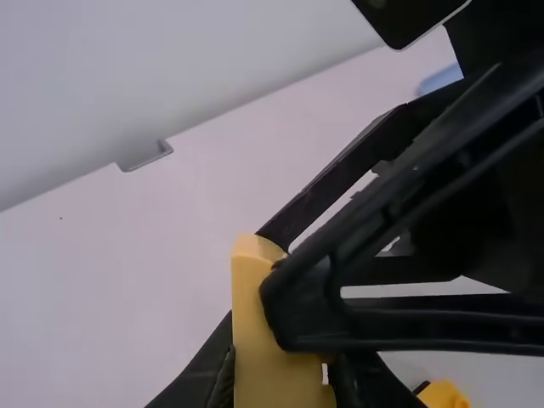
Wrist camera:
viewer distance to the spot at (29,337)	25.8 cm.
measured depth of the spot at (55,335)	25.9 cm.
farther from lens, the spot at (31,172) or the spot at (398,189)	The spot at (31,172).
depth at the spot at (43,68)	33.0 cm.
